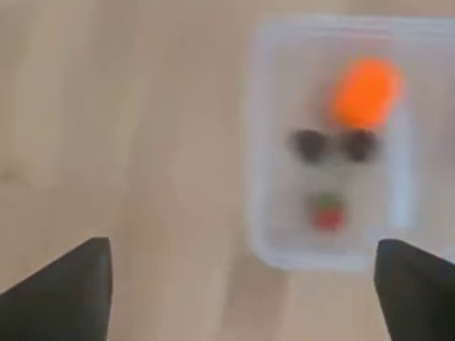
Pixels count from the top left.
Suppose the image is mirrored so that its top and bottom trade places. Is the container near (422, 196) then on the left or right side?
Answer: Right
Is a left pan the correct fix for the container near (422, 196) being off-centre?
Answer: No
